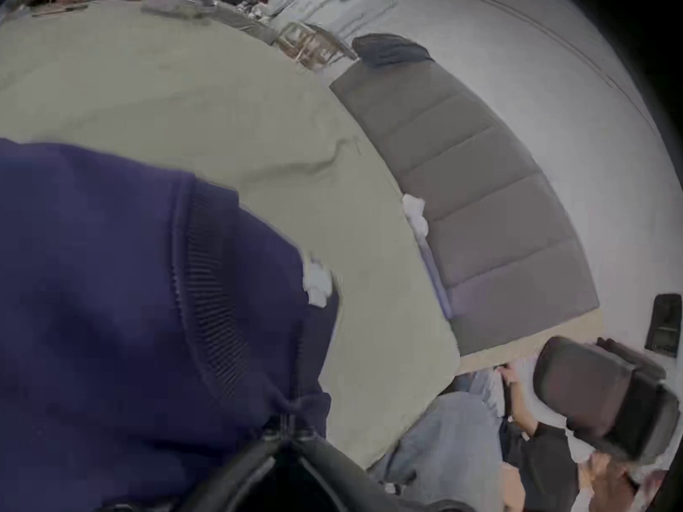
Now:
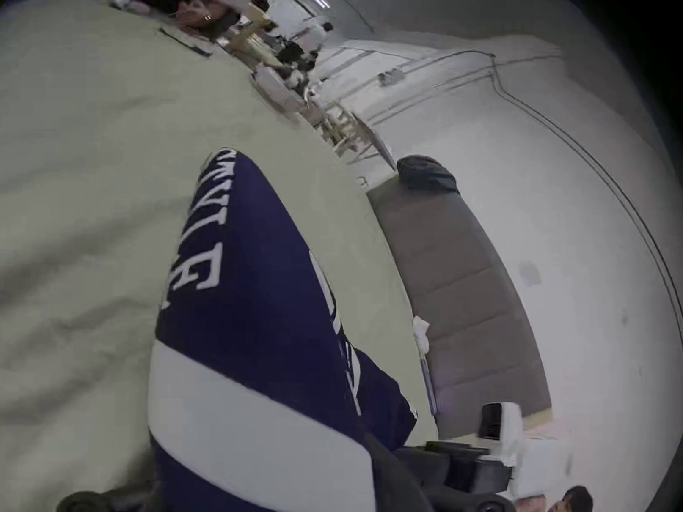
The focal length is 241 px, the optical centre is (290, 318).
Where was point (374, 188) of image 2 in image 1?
[337, 79]
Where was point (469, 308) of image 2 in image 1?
[472, 177]
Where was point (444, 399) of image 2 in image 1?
[461, 298]
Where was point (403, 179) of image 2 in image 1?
[365, 60]
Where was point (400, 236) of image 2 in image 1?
[372, 115]
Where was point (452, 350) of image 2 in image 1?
[461, 232]
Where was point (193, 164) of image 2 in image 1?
out of view
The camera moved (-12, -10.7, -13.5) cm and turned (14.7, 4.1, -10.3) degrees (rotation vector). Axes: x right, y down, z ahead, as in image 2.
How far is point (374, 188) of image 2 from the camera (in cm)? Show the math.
In image 1: (337, 79)
Lens distortion: too large to triangulate
Depth by eye ≈ 100.9 cm
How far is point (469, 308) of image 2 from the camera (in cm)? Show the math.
In image 1: (472, 177)
Lens distortion: too large to triangulate
Depth by eye ≈ 62.1 cm
